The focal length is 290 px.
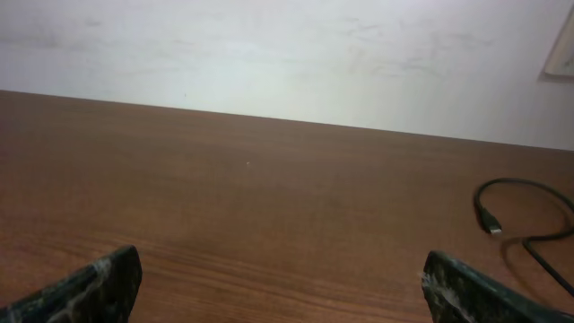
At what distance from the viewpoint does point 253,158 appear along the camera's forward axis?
0.488 metres

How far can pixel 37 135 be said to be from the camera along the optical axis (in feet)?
1.750

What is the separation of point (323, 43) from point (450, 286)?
533mm

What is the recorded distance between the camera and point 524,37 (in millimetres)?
484

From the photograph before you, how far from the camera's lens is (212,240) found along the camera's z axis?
0.326m

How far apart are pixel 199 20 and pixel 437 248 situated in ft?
1.832

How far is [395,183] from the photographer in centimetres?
43.8

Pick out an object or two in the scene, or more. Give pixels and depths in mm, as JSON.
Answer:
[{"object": "white wall", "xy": [287, 54], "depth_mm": 569}]

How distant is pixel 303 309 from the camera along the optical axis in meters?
0.259

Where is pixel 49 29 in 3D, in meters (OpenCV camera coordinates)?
(-0.515, -0.287, 0.632)

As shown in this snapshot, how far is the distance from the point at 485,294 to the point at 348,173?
0.395 meters

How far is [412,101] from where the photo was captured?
57.1 centimetres

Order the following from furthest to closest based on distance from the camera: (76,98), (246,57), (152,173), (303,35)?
(76,98)
(246,57)
(303,35)
(152,173)

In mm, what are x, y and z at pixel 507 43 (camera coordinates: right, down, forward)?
(381, -200, 493)

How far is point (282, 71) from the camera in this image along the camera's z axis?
1.927 feet

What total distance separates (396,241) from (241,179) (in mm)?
226

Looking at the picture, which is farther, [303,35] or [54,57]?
[54,57]

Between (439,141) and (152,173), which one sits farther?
(439,141)
